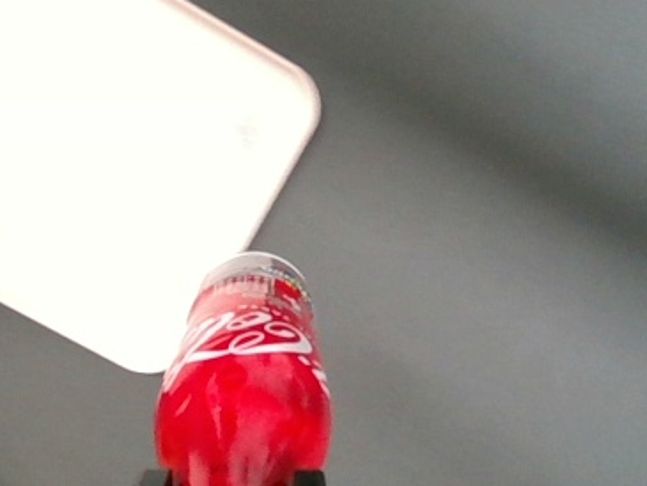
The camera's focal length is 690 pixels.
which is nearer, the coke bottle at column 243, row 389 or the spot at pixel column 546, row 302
The coke bottle at column 243, row 389
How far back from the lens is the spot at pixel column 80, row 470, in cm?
54.5 cm
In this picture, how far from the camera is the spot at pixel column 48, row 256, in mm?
519 mm
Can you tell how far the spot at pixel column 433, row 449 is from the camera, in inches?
22.9 in
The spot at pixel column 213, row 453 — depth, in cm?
15.2 cm
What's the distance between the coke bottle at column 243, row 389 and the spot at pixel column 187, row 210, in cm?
37.7 cm
